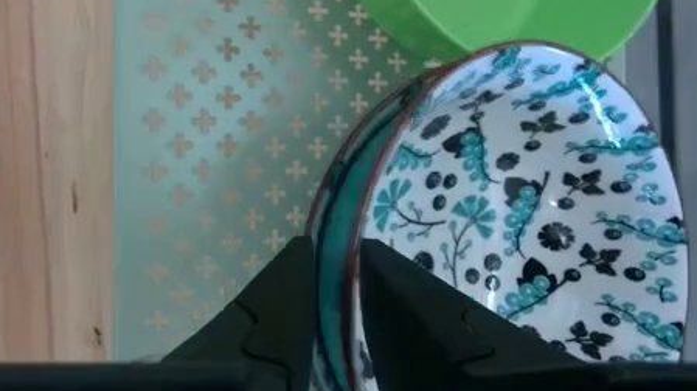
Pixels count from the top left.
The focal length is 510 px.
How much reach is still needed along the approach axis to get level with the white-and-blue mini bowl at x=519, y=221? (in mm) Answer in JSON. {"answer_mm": 41}
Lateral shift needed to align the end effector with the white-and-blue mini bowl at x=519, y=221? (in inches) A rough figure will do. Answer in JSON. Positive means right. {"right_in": 2}
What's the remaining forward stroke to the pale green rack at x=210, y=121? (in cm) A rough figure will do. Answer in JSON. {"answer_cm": 6}
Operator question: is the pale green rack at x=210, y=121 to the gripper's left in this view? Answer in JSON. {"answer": true}
